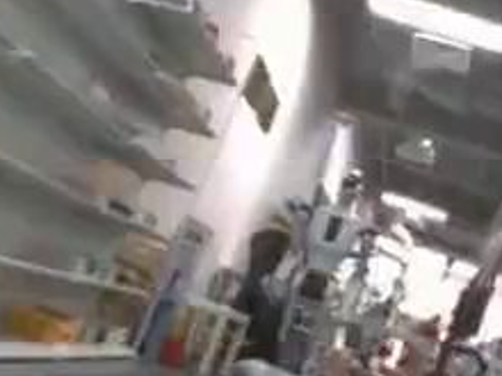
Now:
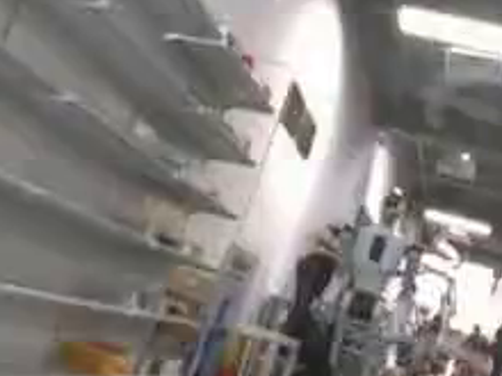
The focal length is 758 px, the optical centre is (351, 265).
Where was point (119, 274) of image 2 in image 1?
[67, 239]
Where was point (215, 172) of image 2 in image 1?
[173, 140]
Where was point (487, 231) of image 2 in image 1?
[442, 218]
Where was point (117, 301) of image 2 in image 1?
[64, 267]
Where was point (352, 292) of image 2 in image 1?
[305, 271]
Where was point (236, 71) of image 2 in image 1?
[200, 39]
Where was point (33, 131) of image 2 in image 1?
out of view
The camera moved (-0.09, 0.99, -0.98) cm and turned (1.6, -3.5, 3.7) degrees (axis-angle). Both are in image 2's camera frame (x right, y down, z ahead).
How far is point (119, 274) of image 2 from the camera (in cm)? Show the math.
In image 1: (67, 239)
Lens distortion: small
Corrected for the turn = (67, 239) rotated by (-1.6, 3.5, -3.7) degrees = (118, 277)
Disparity in y = 277 - 274 = 3 px, too small to triangulate
Depth: about 353.5 cm
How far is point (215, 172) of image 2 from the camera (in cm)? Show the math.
In image 1: (173, 140)
Lens distortion: small
Corrected for the turn = (173, 140) rotated by (-1.6, 3.5, -3.7) degrees = (215, 173)
Disparity in y = 173 - 172 = 1 px, too small to triangulate
Depth: about 449.9 cm
